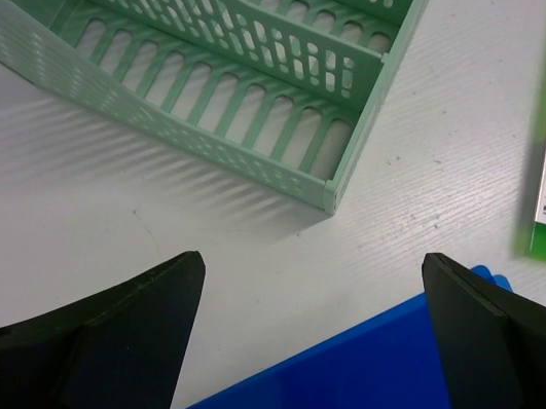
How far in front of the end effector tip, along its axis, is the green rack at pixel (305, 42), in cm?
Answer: 15.2 centimetres
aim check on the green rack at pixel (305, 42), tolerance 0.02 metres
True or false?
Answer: true
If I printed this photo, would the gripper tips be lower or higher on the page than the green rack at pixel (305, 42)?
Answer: lower
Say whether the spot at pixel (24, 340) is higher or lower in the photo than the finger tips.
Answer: lower
